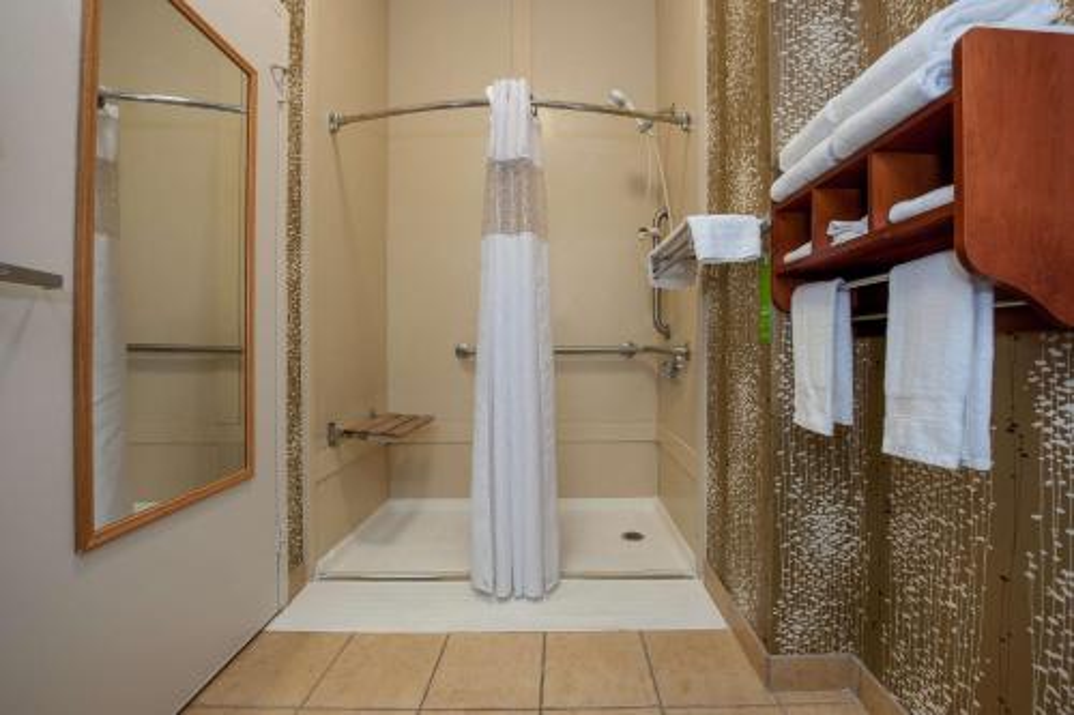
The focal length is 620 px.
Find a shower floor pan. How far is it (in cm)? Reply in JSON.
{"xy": [447, 542], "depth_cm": 257.6}
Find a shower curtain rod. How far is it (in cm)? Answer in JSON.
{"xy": [540, 104], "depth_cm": 223.3}
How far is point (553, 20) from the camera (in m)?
2.990
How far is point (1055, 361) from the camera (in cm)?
112.7
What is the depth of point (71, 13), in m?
1.311
